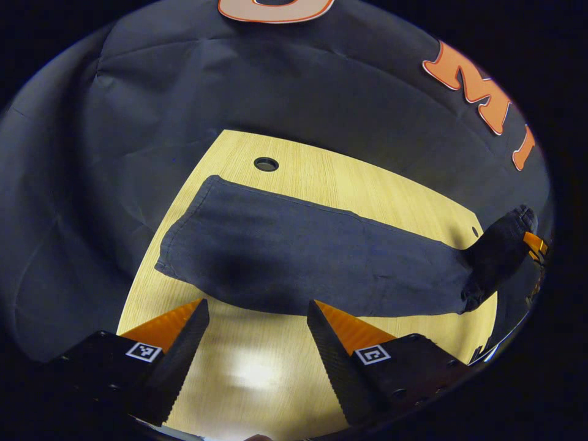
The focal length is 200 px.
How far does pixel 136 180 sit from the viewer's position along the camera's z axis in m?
0.383

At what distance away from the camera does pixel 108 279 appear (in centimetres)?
43.8

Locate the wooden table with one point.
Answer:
[358,184]

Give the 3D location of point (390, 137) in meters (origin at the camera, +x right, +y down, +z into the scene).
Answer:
(0.212, -0.195, 0.345)

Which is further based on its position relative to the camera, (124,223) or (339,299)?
(124,223)

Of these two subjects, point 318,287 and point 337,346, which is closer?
point 337,346

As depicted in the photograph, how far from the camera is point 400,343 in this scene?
0.231 ft

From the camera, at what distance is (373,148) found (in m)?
0.385

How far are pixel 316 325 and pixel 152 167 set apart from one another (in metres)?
0.522

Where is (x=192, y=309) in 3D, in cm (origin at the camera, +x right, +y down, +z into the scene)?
(-7.0, 7.3, 11.3)

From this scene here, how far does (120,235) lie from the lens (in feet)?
1.431

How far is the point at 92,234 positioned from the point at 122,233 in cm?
11.0

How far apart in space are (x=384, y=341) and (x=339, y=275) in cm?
18.9

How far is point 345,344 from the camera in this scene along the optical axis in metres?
0.083

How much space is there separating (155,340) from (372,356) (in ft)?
0.354

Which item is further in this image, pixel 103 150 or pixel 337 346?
pixel 103 150

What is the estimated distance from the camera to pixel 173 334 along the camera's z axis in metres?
0.076

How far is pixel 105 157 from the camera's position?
0.922 feet
